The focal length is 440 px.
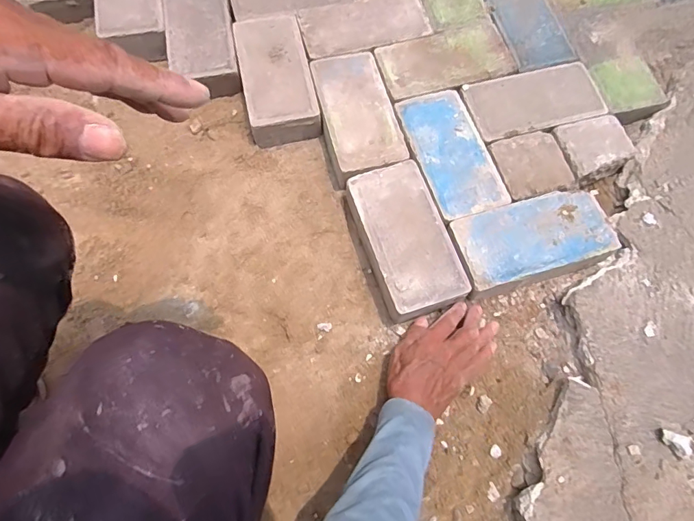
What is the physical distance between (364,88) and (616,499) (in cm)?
62.8

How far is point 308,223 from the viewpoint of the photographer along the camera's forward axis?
0.67m

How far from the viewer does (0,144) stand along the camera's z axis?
179 millimetres

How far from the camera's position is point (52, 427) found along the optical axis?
0.22 meters

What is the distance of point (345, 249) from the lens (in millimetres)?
647

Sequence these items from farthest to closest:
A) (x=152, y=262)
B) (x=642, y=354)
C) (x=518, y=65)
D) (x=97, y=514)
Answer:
(x=518, y=65) > (x=152, y=262) > (x=642, y=354) > (x=97, y=514)

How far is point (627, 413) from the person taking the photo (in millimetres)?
535

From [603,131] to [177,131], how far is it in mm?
655

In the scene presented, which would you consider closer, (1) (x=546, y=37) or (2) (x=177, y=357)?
(2) (x=177, y=357)

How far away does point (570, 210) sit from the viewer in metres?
0.61

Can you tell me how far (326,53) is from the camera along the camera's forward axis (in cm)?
71.0

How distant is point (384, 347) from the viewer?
0.60m

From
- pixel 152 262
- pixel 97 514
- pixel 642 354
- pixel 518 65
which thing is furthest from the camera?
pixel 518 65

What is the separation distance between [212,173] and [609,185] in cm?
62.0

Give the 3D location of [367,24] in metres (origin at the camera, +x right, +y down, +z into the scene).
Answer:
(0.034, -0.389, 0.730)

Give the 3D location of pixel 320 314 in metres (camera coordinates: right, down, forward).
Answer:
(-0.037, 0.075, 0.613)

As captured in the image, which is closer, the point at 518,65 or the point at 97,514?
the point at 97,514

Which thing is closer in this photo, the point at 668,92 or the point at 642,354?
the point at 642,354

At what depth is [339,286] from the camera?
627 mm

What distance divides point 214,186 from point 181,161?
0.07 m

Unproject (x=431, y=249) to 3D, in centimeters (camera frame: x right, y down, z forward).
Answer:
(11.2, -1.5, 58.7)

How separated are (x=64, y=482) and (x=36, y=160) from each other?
0.63 metres

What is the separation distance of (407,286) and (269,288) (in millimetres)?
196
